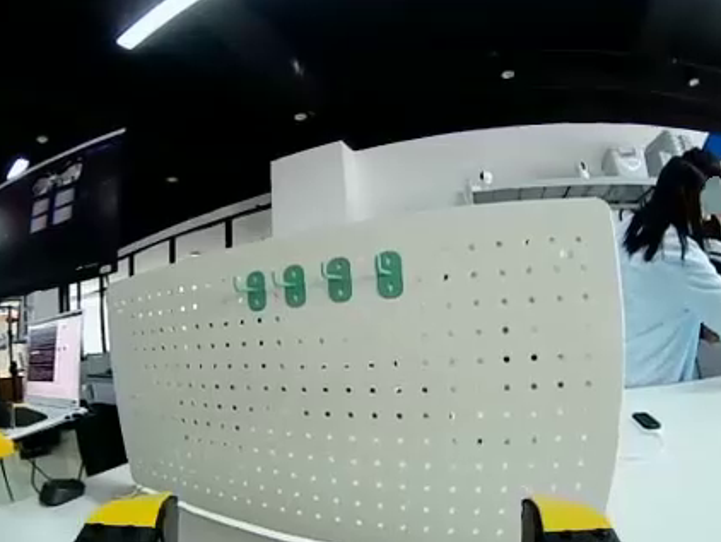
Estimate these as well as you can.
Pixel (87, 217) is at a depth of 0.6 meters.
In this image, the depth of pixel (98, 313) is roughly 4.7 meters.
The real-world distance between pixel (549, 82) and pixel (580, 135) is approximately 0.5 meters.
